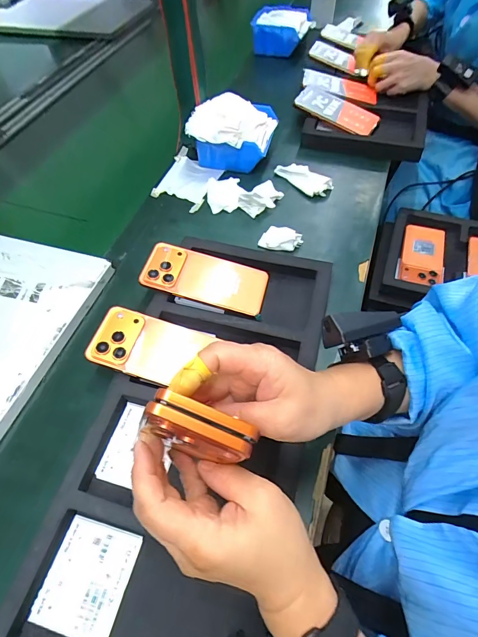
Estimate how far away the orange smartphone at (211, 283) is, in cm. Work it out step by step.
Edge pixels: (145, 262), (264, 296)
True size parallel to the image plane ≈ 16.6 cm
Apparent size = sqrt((264 - 145)^2 + (296 - 262)^2) = 124 px
Focal length ≈ 360 px
Depth = focal length * true size / apparent size = 360 * 16.6 / 124 = 48.2 cm
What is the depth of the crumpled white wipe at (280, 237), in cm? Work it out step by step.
Edge pixels: (258, 239), (303, 242)
True size parallel to the image plane ≈ 6.8 cm
Apparent size = sqrt((303 - 258)^2 + (242 - 239)^2) = 45 px
Depth = focal length * true size / apparent size = 360 * 6.8 / 45 = 54.4 cm
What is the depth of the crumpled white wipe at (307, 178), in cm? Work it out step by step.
Edge pixels: (277, 165), (329, 192)
True size parallel to the image plane ≈ 10.2 cm
Apparent size = sqrt((329 - 277)^2 + (192 - 165)^2) = 59 px
Depth = focal length * true size / apparent size = 360 * 10.2 / 59 = 62.2 cm
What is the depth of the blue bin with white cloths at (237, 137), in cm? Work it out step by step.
Edge pixels: (185, 125), (277, 125)
True size parallel to the image plane ≈ 16.5 cm
Apparent size = 277 - 185 = 92 px
Depth = focal length * true size / apparent size = 360 * 16.5 / 92 = 64.6 cm
